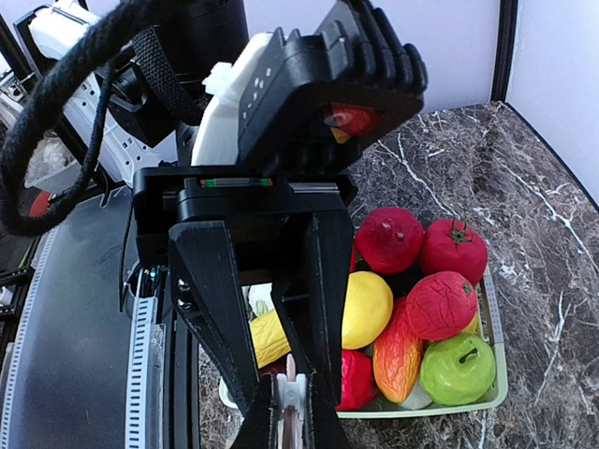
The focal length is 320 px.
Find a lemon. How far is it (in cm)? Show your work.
Pixel: (369, 298)
Edges: (362, 347), (373, 273)
Size in pixels = sqrt((373 - 362)^2 + (347 - 273)^2) = 75 px
True size ≈ 7.3 cm
Depth = focal length * true size / size in pixels = 320 * 7.3 / 75 = 31.1 cm
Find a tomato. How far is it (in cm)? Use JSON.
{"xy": [452, 247], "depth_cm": 29.7}
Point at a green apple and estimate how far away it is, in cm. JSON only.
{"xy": [459, 364], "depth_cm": 25.1}
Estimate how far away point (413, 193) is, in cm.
50.7
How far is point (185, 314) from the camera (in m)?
0.139
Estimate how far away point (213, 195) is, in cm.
11.7
